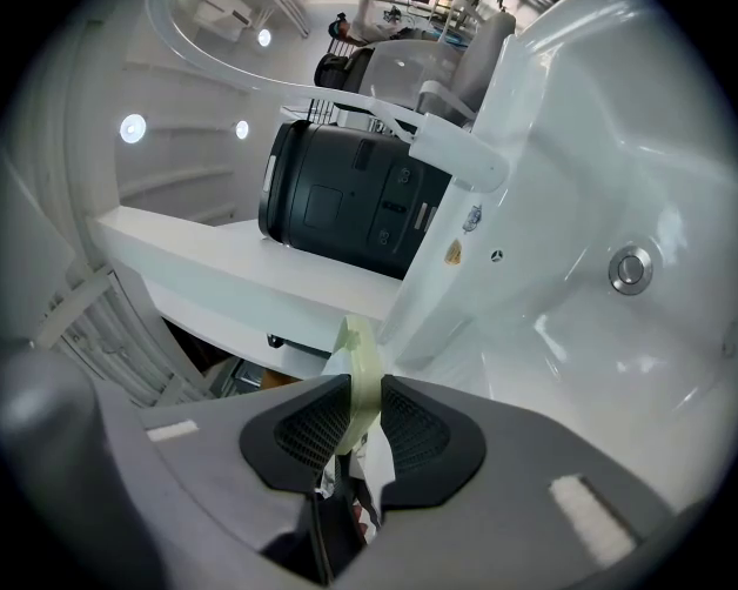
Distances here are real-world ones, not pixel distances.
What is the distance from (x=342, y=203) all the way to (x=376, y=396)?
24.44 inches

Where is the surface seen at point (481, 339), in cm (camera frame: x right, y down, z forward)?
(16.7, 6.6, 23.7)

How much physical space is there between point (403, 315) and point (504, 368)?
8.15 inches

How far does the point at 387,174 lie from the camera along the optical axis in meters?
0.54

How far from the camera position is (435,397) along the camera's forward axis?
7.7cm

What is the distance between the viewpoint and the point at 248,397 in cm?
6.7

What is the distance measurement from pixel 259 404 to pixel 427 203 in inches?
26.41

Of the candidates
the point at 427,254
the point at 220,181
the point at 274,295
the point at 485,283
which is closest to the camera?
the point at 485,283

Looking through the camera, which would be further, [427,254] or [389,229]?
[389,229]

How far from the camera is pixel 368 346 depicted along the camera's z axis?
0.389 feet

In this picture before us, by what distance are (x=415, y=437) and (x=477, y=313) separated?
0.22 m

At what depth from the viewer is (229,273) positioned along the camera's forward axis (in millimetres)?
415

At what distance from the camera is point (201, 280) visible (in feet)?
1.42

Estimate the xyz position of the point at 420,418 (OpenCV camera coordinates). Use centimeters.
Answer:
(2.4, 5.8, 7.2)

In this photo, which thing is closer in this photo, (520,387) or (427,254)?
(520,387)

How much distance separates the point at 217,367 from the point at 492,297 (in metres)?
3.41

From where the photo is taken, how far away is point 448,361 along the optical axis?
11.05 inches

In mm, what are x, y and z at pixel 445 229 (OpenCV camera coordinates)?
(122, -103, 260)

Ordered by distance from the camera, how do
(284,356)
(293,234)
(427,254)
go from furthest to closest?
(284,356)
(293,234)
(427,254)

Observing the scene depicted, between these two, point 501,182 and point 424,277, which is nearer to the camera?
point 501,182

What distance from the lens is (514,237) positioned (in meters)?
0.18

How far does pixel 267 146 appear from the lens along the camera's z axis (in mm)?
3437

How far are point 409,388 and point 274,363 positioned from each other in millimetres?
1381
